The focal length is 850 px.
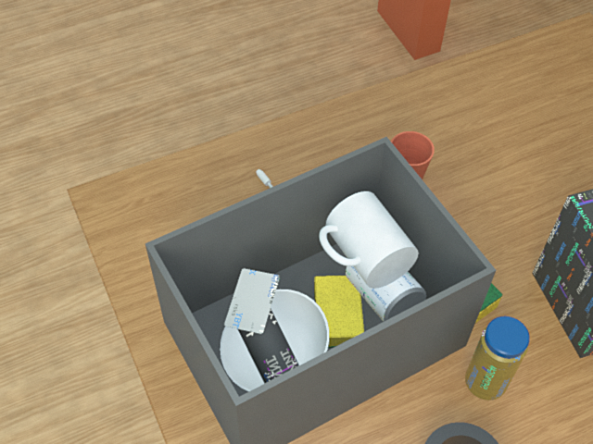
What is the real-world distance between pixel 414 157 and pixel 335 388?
0.482m

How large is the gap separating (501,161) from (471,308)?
412 millimetres

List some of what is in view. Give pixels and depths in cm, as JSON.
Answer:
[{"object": "card", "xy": [252, 301], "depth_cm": 114.0}, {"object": "jar", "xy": [497, 357], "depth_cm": 112.8}]

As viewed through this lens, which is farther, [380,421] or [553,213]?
[553,213]

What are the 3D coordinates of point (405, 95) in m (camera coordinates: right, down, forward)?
(0.202, -0.234, 1.577)

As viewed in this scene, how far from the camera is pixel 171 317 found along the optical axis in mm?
1192

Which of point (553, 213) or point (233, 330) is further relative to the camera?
point (553, 213)

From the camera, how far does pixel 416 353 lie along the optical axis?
46.93 inches

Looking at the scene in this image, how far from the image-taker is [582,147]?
151.2cm

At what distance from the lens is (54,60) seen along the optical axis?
104.00 inches

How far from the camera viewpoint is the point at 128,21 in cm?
274.5

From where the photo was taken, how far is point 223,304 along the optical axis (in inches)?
51.87

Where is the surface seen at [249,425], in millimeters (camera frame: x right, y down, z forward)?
(-58, 254, 1064)

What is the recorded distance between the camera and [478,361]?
1.171m

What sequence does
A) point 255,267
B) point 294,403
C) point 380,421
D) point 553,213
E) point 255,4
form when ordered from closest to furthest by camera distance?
point 294,403, point 380,421, point 255,267, point 553,213, point 255,4

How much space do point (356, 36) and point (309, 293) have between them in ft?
5.147

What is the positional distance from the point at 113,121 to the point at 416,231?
4.826ft

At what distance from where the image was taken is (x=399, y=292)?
119.1 centimetres
